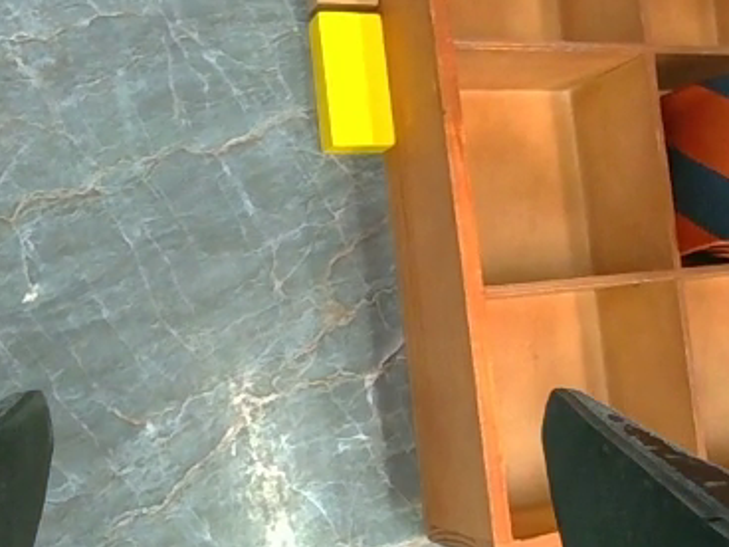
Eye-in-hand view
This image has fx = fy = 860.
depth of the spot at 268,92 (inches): 12.3
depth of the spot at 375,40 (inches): 12.5
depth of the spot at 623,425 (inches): 4.9
